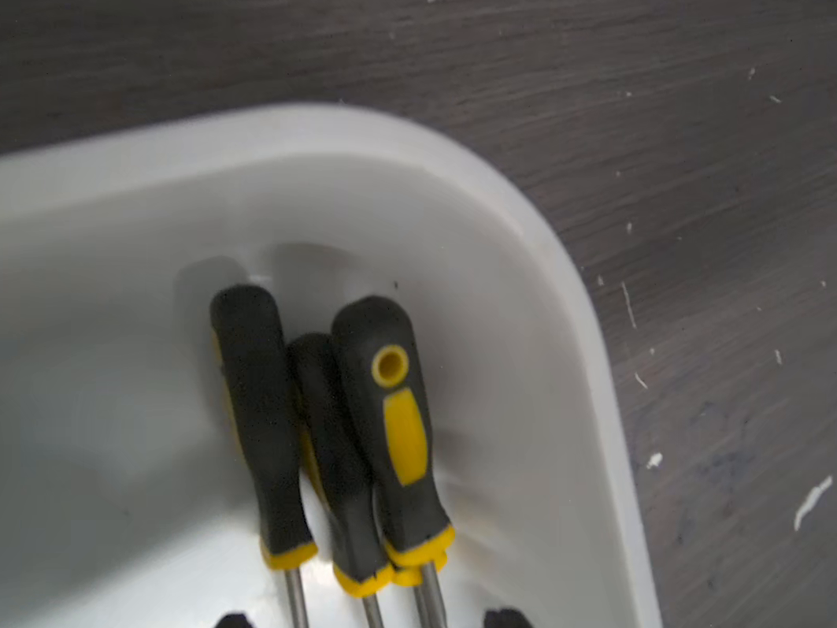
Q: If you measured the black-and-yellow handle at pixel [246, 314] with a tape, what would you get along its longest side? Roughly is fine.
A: around 6 centimeters
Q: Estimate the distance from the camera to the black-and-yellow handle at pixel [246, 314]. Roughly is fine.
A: around 10 centimeters
